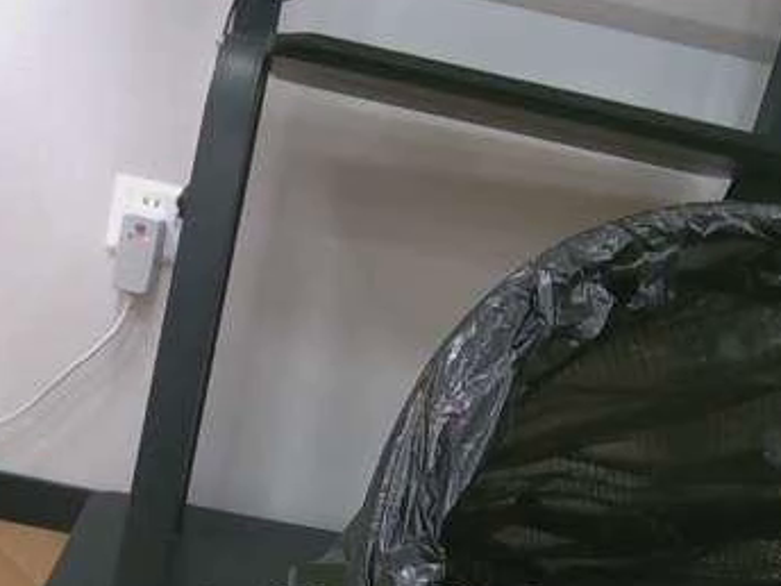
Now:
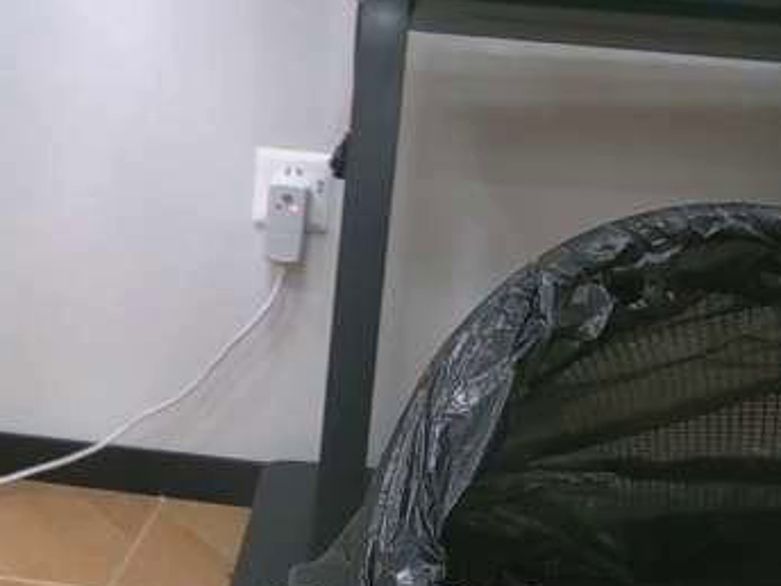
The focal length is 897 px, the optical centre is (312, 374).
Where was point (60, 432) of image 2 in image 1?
out of view
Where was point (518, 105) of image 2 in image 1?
[376, 164]
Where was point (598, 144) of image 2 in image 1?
[449, 211]
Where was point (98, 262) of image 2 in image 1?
out of view
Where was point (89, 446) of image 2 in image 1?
out of view
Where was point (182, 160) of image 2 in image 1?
[37, 176]
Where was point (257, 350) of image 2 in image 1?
[97, 376]
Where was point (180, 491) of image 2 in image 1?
[4, 512]
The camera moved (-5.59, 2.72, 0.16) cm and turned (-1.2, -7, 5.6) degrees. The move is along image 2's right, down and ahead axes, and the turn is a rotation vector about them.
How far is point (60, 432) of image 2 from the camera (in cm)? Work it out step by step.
In image 1: out of view, so can't triangulate
Depth ~ 111.7 cm
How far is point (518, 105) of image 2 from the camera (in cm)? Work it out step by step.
In image 1: (376, 164)
Lens distortion: small
With the camera's turn undone = (376, 164) rotated by (1.2, 7, -5.6) degrees = (466, 130)
Disparity in x = 466 - 518 = -52 px
Pixels from centre = 466 - 312 = 154 px
Depth = (focal length * move right - pixels from centre * move ahead) / disparity = (897 * (-5.59) - 154 * 0.16) / (-52) = (-5014.23 - 24.64) / (-52) = -5038.87 / (-52) = 96.9 cm
